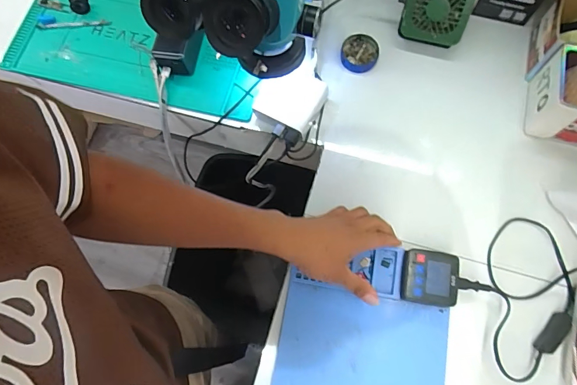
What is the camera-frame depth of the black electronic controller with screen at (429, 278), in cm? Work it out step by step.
Opposite edges: (429, 250), (429, 305)
Real size across the view: about 7.5 cm
Apparent size = 305 - 250 = 55 px
Focal length: about 370 px
Distance from the camera = focal length * real size / apparent size = 370 * 7.5 / 55 = 50.5 cm
